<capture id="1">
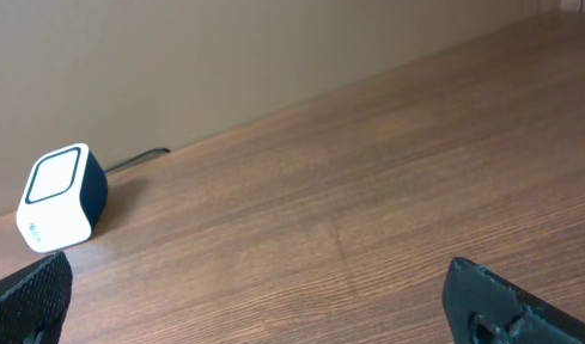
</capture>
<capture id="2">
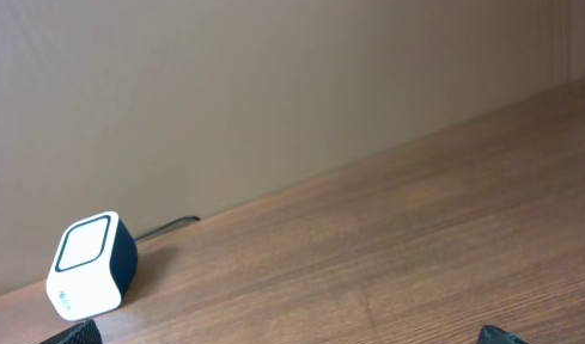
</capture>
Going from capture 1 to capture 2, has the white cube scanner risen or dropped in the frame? dropped
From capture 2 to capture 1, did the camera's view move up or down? down
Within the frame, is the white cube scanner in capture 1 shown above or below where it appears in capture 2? above
